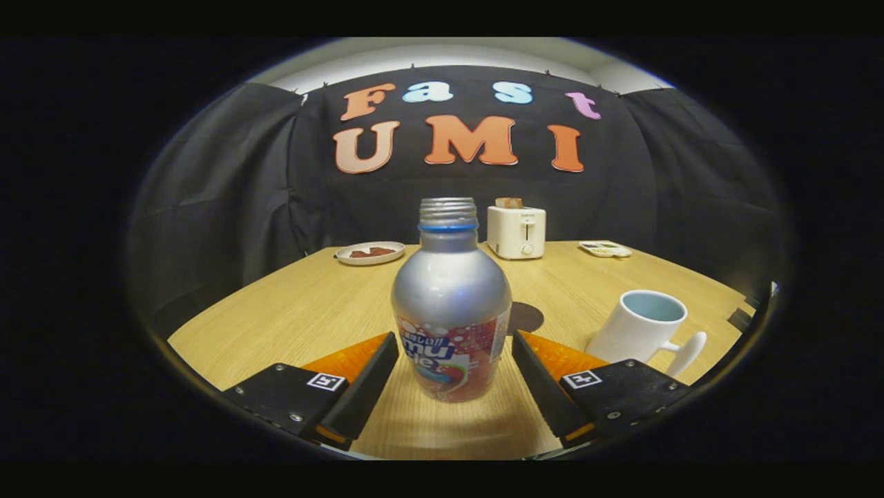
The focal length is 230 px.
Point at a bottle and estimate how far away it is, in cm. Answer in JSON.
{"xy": [451, 304], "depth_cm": 10.5}
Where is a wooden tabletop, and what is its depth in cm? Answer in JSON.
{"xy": [304, 311], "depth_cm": 29.0}
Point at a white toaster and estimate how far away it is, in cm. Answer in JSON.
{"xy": [516, 232], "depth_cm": 51.2}
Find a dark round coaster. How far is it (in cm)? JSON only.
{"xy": [527, 317], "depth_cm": 26.7}
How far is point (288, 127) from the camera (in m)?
0.592
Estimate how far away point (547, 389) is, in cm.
7.8
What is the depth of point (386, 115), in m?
0.646
